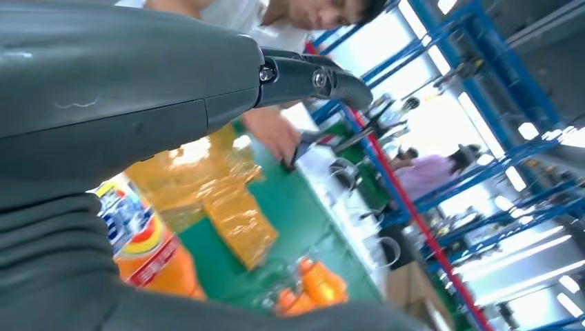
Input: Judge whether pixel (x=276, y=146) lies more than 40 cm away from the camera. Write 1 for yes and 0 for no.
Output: 1
